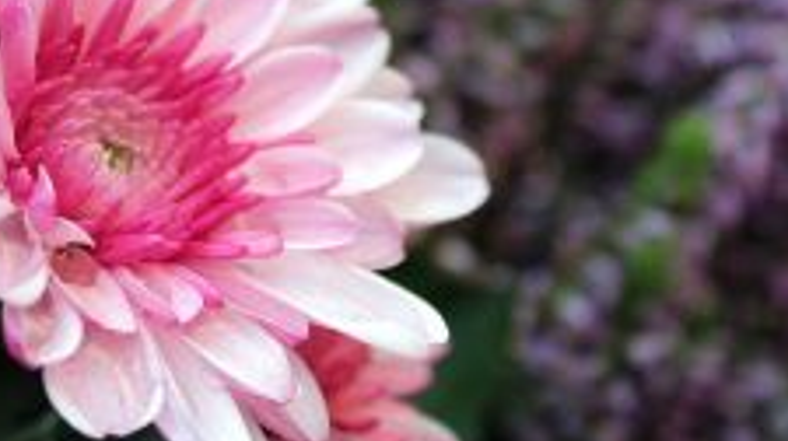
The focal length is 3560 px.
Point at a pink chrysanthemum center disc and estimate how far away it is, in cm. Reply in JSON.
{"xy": [134, 141], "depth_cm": 30.0}
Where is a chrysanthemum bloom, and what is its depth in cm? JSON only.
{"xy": [162, 127], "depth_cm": 30.0}
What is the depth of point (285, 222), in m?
0.295
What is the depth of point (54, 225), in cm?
28.6
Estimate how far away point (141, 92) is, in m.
0.302
